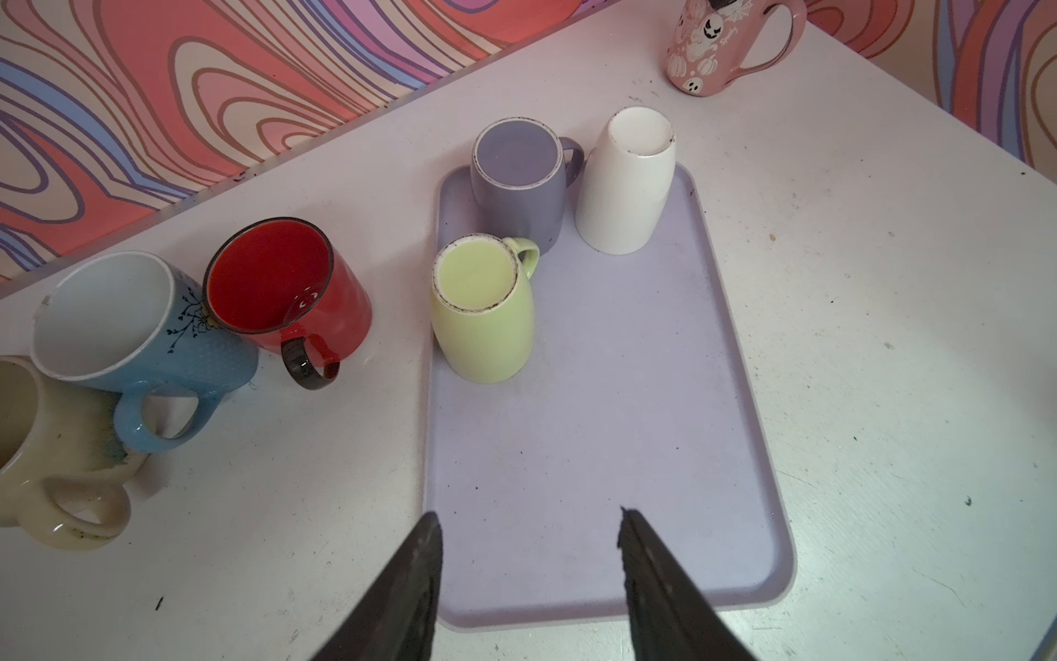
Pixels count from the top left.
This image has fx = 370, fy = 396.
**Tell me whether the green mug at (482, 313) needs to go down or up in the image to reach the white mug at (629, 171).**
up

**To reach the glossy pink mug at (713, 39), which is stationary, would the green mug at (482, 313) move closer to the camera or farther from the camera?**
farther

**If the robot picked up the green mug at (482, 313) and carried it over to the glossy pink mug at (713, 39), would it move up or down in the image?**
up

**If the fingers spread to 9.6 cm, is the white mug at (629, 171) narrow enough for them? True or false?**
True.

